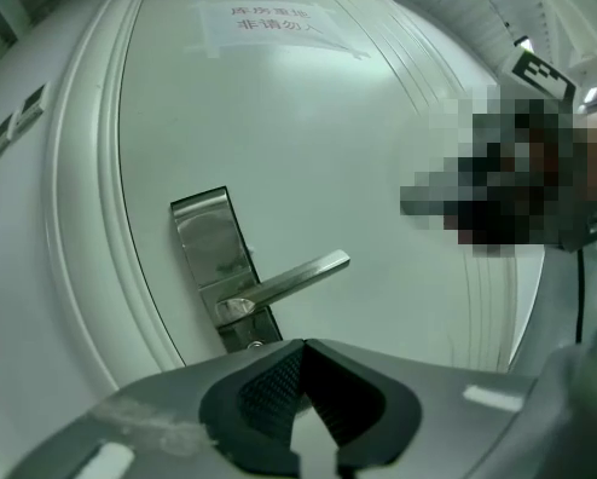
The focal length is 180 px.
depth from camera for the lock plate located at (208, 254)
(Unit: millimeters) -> roughly 184 mm
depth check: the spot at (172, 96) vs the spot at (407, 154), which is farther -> the spot at (407, 154)
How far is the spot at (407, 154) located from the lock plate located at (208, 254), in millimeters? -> roughly 378 mm
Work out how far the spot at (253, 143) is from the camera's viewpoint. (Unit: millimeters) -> roughly 215 mm
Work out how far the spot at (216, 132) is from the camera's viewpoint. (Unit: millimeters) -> roughly 199 mm
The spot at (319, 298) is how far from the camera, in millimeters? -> roughly 234 mm
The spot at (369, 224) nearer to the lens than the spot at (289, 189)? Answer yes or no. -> no
